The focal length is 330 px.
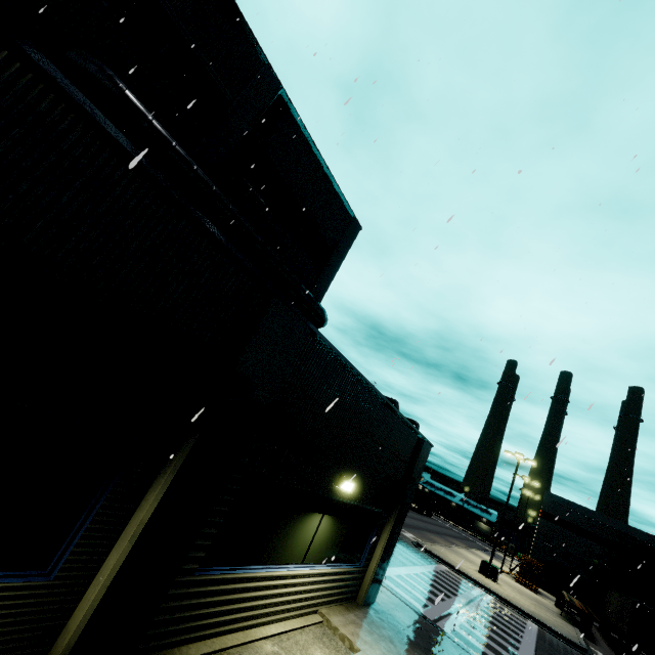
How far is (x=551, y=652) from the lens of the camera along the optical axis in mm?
15516

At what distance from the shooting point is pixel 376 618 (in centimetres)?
880

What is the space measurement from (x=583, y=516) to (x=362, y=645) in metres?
48.3

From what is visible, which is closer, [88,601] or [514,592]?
[88,601]

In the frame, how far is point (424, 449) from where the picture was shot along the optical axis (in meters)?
10.7

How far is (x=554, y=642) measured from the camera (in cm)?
1780

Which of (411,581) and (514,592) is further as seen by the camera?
(514,592)

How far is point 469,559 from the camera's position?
31516 mm

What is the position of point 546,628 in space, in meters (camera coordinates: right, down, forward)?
(13.10, 18.08, 19.64)

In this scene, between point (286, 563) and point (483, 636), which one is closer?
point (286, 563)

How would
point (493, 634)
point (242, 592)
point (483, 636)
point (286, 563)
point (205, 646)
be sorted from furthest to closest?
point (493, 634), point (483, 636), point (286, 563), point (242, 592), point (205, 646)

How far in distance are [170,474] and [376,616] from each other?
8.45 metres

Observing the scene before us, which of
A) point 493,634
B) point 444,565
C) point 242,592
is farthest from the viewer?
point 444,565

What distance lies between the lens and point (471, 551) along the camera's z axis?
4044cm

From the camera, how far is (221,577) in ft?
17.1

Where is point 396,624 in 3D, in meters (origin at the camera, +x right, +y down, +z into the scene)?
(1.92, 8.25, 9.09)

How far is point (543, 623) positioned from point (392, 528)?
1911cm

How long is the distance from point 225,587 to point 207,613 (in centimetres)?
39

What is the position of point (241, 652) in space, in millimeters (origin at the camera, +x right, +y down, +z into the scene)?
(-1429, 5368, 5410)

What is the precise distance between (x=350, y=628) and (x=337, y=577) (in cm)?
99

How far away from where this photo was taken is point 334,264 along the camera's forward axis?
1794 centimetres

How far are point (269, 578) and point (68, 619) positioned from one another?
343cm

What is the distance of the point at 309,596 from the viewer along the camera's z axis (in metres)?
7.32
